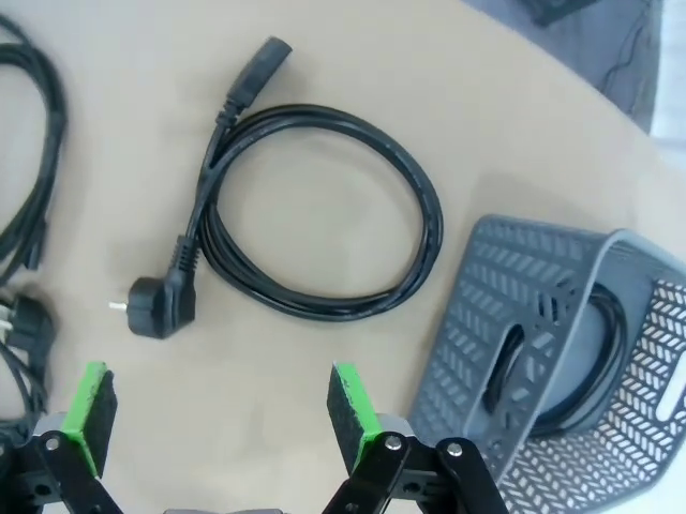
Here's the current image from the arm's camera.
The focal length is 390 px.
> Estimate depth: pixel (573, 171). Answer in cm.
It's roughly 27.8 cm from the lens.
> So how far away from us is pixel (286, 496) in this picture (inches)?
Estimated at 11.7 in.
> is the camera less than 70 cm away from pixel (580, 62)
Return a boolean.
False
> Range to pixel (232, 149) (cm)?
That's 21.8 cm.
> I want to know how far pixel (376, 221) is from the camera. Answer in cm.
Its depth is about 25.4 cm.
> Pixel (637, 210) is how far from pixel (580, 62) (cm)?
My estimate is 129.7 cm.
